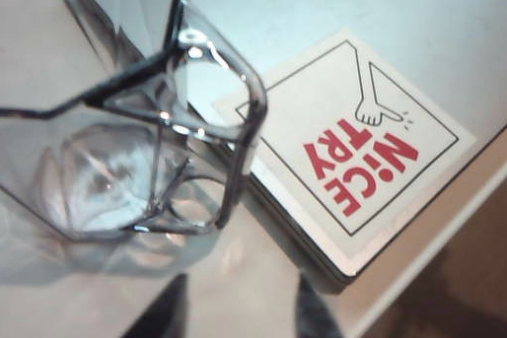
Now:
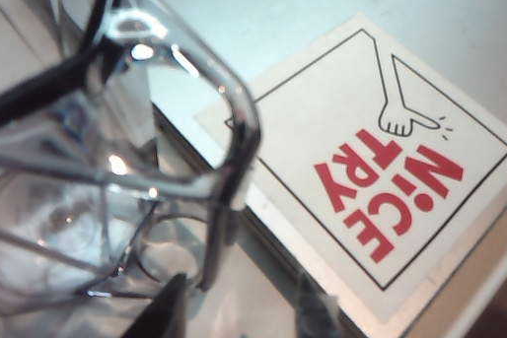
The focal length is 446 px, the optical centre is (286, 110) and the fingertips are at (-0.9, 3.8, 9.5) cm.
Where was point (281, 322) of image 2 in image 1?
[274, 261]
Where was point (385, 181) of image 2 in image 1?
[357, 159]
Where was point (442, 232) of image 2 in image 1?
[398, 197]
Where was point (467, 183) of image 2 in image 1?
[420, 163]
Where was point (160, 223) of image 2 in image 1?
[184, 183]
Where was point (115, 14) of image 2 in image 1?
[180, 28]
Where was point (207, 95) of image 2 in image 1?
[223, 88]
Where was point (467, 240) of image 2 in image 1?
[417, 204]
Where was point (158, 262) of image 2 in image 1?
[182, 214]
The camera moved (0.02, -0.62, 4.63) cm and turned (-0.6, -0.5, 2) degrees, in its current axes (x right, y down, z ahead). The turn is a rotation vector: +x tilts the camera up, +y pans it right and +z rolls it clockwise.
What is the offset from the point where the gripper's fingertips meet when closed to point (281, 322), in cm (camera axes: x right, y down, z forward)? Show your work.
Same point in image 1: (274, 261)
Lens distortion: small
With the camera's turn undone = (274, 261) rotated by (0.6, 0.5, -2) degrees = (283, 256)
Disparity in y = 256 - 322 = -66 px
Pixels from centre = 256 - 110 = 146 px
Depth = (focal length * move down - pixels from centre * move ahead) / disparity = (446 * (-0.62) - 146 * 4.63) / (-66) = (-276.52 - 675.98) / (-66) = -952.5 / (-66) = 14.4 cm
Right of the camera = (x - centre x) * depth / focal length = (281 - 286) * 14.4 / 446 = -0.2 cm
Down from the camera = (y - centre y) * depth / focal length = (322 - 110) * 14.4 / 446 = 6.8 cm
Offset = (right, down, depth) - fingertips = (-0.2, 6.8, 14.4) - (-0.9, 3.8, 9.5) = (0.7, 3.0, 4.9) cm
Between the fingers? no
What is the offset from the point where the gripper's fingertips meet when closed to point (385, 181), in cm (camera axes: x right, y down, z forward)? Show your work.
Same point in image 1: (357, 159)
Lens distortion: small
With the camera's turn undone = (357, 159) rotated by (0.6, 0.5, -2) degrees = (363, 152)
Disparity in y = 152 - 181 = -29 px
Pixels from centre = 152 - 110 = 42 px
Depth = (focal length * move down - pixels from centre * move ahead) / disparity = (446 * (-0.62) - 42 * 4.63) / (-29) = (-276.52 - 194.46) / (-29) = -470.98 / (-29) = 16.2 cm
Right of the camera = (x - centre x) * depth / focal length = (385 - 286) * 16.2 / 446 = 3.6 cm
Down from the camera = (y - centre y) * depth / focal length = (181 - 110) * 16.2 / 446 = 2.6 cm
Offset = (right, down, depth) - fingertips = (3.6, 2.6, 16.2) - (-0.9, 3.8, 9.5) = (4.5, -1.2, 6.7) cm
Between the fingers? no
